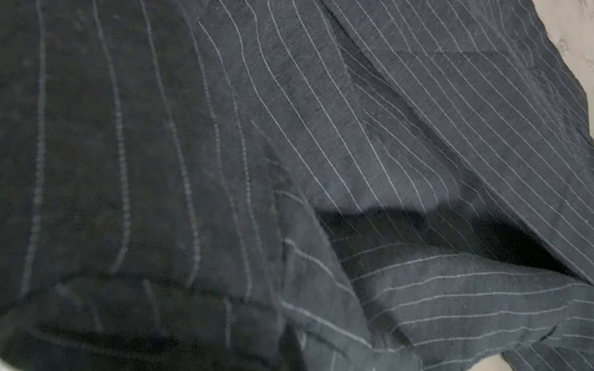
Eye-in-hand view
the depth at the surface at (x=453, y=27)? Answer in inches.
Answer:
It's about 12.2 in away.
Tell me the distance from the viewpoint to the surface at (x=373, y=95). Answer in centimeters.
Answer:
27.7 cm, roughly.
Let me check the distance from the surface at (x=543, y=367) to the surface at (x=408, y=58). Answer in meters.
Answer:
Around 0.289 m.
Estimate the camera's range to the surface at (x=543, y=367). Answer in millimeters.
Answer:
About 415 mm from the camera.
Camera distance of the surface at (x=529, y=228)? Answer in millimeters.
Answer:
The surface at (x=529, y=228) sits about 352 mm away.
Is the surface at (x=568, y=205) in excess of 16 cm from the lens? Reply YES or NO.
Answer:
YES.
